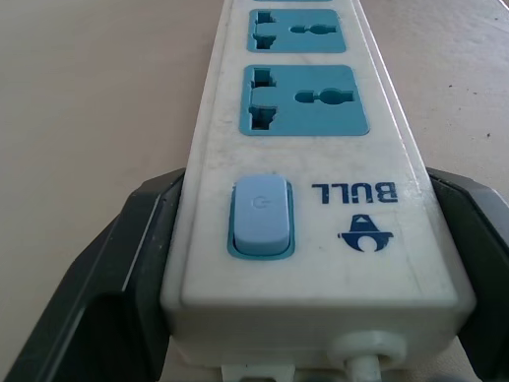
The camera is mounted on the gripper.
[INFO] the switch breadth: 1.1 cm.
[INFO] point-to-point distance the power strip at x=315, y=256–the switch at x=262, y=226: 1.1 cm.
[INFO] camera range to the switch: 7.3 cm.
